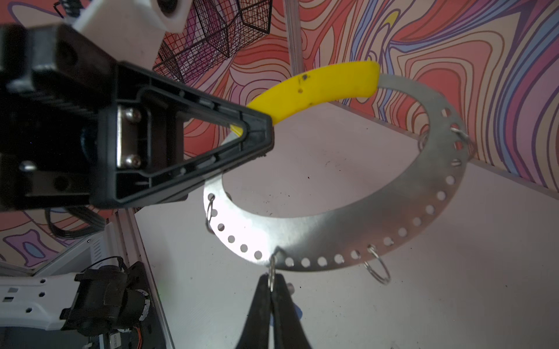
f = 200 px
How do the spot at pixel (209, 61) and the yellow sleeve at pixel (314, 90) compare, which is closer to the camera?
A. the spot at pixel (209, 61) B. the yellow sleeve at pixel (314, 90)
B.
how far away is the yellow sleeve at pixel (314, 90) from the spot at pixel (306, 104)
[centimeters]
0.8 centimeters
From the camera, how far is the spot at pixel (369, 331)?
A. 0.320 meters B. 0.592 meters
A.
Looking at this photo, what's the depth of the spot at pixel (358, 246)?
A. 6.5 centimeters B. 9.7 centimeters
B.
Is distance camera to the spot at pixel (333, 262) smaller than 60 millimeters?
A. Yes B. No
B.
